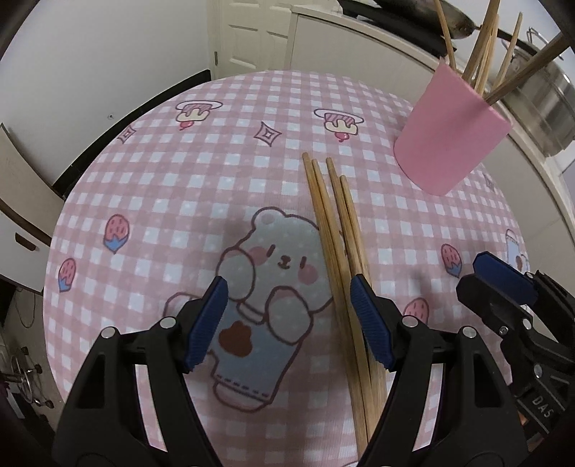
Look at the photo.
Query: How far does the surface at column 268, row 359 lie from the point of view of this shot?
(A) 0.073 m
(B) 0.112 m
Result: (B) 0.112 m
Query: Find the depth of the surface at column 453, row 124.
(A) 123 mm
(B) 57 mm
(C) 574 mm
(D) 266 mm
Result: (A) 123 mm
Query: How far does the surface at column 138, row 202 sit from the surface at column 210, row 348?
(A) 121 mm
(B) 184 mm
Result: (A) 121 mm
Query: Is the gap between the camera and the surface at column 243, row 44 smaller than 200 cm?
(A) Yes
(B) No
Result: (A) Yes
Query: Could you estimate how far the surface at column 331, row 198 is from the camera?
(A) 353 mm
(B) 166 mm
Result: (B) 166 mm
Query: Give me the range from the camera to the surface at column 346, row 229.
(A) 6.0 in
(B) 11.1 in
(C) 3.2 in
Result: (A) 6.0 in
